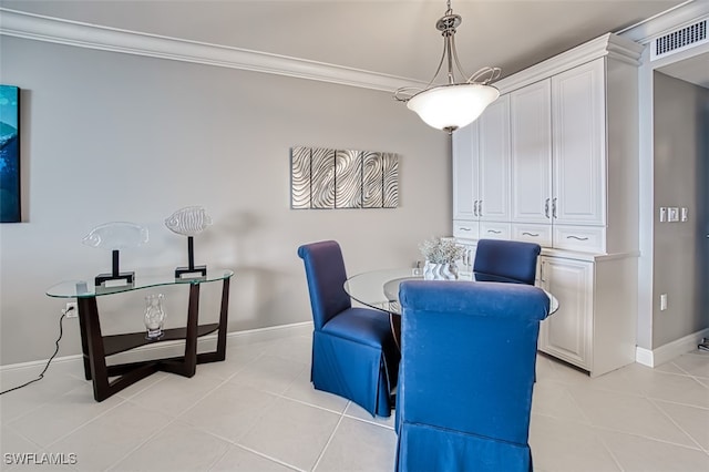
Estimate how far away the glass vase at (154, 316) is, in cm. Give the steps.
Opposite edges: (154, 294), (154, 339)
Real span ~ 33.1 cm
Apparent span = 339 - 294 = 45 px
Focal length ~ 340 px
Distance from the camera = focal length * real span / apparent span = 340 * 33.1 / 45 = 250.1 cm
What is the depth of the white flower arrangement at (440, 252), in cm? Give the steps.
Opposite edges: (420, 249), (464, 249)
Real span ~ 26.2 cm
Apparent span = 464 - 420 = 44 px
Distance from the camera = focal length * real span / apparent span = 340 * 26.2 / 44 = 202.5 cm
